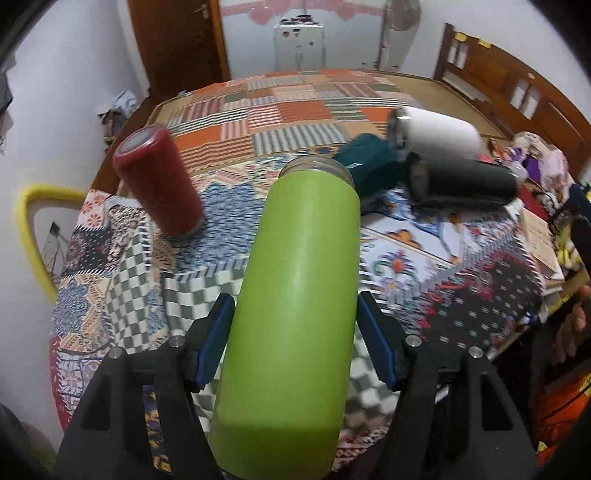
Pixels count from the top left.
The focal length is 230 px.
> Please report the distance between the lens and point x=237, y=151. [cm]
60.6 cm
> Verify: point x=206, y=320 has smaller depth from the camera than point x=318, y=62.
Yes
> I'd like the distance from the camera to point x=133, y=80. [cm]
147.3 cm
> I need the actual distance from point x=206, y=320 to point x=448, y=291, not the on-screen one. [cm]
21.5 cm
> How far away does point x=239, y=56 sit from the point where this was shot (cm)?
141.4 cm
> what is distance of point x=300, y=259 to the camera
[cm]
10.5 cm
